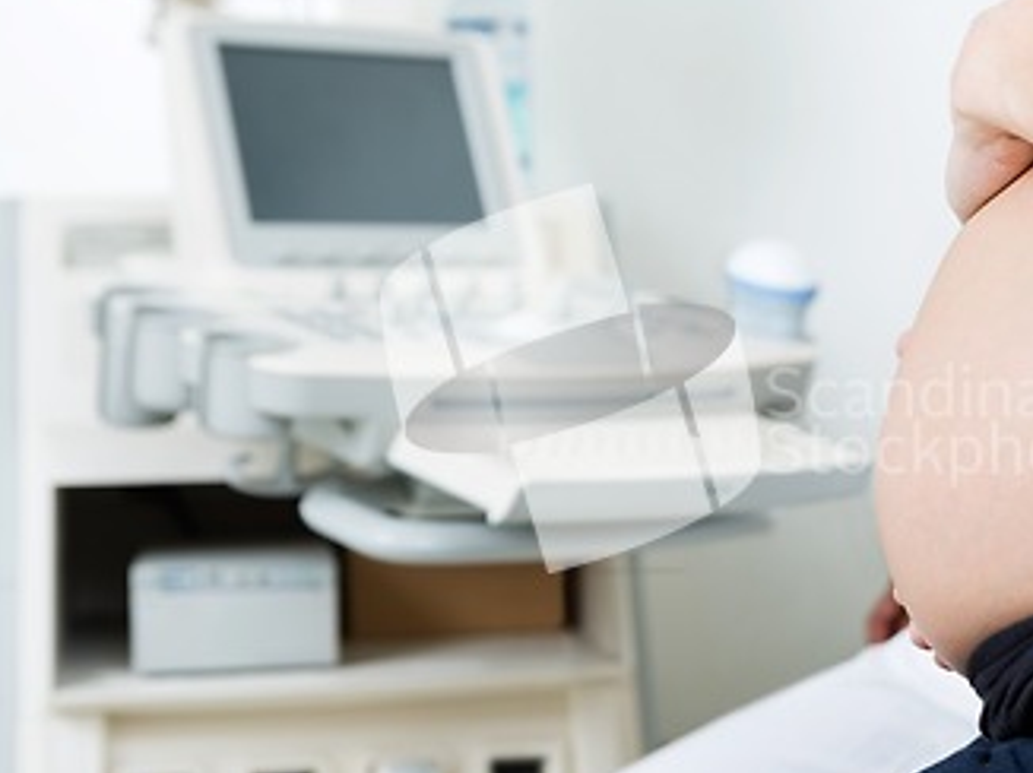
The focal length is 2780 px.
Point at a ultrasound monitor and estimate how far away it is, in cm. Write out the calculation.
Position in the image: (346, 140)
Endpoints: (201, 121), (511, 159)
Span in the image = √((511 - 201)² + (159 - 121)²) = 312 px
Real span ≈ 32.4 cm
Depth = focal length × real span / span in the image = 2780 × 32.4 / 312 = 288.7 cm
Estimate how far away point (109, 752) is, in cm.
268.2
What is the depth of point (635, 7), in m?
3.49
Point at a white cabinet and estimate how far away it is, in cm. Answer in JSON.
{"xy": [251, 723], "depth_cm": 271.8}
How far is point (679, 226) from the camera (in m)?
3.30
